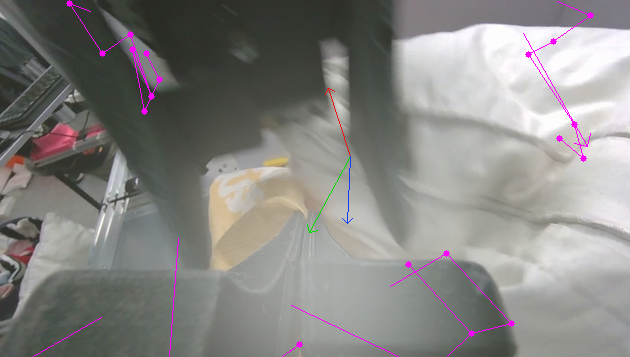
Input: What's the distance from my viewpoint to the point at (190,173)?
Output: 156 mm
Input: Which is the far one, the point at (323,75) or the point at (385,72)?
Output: the point at (323,75)
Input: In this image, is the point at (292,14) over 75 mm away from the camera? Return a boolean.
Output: true
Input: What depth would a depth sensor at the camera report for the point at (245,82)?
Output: 158 mm
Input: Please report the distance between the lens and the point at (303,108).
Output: 181 mm
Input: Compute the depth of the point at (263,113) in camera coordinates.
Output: 175 mm
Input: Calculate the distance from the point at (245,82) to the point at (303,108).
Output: 36 mm
